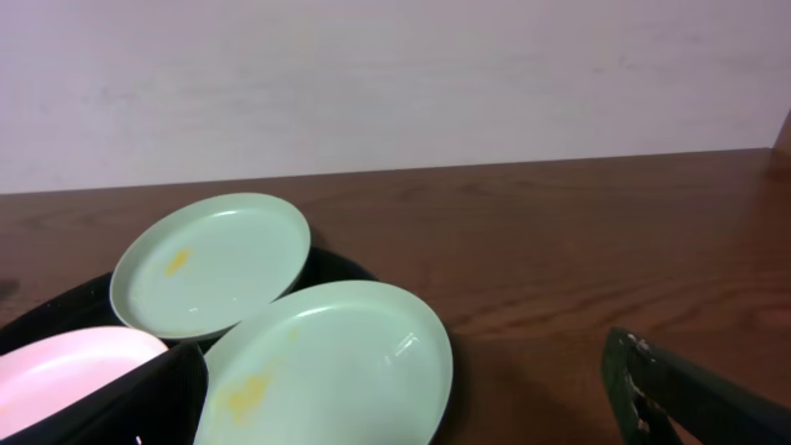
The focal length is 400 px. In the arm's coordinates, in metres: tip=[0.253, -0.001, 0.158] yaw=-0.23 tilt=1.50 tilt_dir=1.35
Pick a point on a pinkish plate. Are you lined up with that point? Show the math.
Pinkish plate: at (62, 370)
Going straight down, the gripper lands: below the image
Gap right in the image ≈ -0.266 m
Gap up in the image ≈ 0.143 m
Image right, in the arm's axes = (cos(yaw), sin(yaw)) = (cos(-0.23), sin(-0.23)) = (0.974, -0.228)
Image up, in the arm's axes = (-sin(yaw), cos(yaw)) = (0.228, 0.974)
Move = gap right · image right + gap up · image up = -0.266 · (0.974, -0.228) + 0.143 · (0.228, 0.974) = (-0.226, 0.200) m
Goal = tip + move = (0.253, -0.001) + (-0.226, 0.200) = (0.027, 0.199) m
Distance to move = √((-0.226)² + 0.200²) = 0.302 m
Lined up (within 0.02 m)? 0.302 ≥ 0.02, so no
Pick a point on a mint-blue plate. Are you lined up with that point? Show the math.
Mint-blue plate: at (211, 262)
Going straight down, the gripper lands: below the image
Gap right in the image ≈ -0.191 m
Gap up in the image ≈ 0.259 m
Image right, in the arm's axes = (cos(yaw), sin(yaw)) = (cos(-0.23), sin(-0.23)) = (0.974, -0.228)
Image up, in the arm's axes = (-sin(yaw), cos(yaw)) = (0.228, 0.974)
Move = gap right · image right + gap up · image up = -0.191 · (0.974, -0.228) + 0.259 · (0.228, 0.974) = (-0.127, 0.296) m
Goal = tip + move = (0.253, -0.001) + (-0.127, 0.296) = (0.126, 0.295) m
Distance to move = √((-0.127)² + 0.296²) = 0.322 m
Lined up (within 0.02 m)? 0.322 ≥ 0.02, so no
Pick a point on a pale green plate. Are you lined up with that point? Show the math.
Pale green plate: at (329, 359)
Going straight down, the gripper lands: below the image
Gap right in the image ≈ -0.058 m
Gap up in the image ≈ 0.143 m
Image right, in the arm's axes = (cos(yaw), sin(yaw)) = (cos(-0.23), sin(-0.23)) = (0.974, -0.228)
Image up, in the arm's axes = (-sin(yaw), cos(yaw)) = (0.228, 0.974)
Move = gap right · image right + gap up · image up = -0.058 · (0.974, -0.228) + 0.143 · (0.228, 0.974) = (-0.024, 0.153) m
Goal = tip + move = (0.253, -0.001) + (-0.024, 0.153) = (0.229, 0.152) m
Distance to move = √((-0.024)² + 0.153²) = 0.155 m
Lined up (within 0.02 m)? 0.155 ≥ 0.02, so no
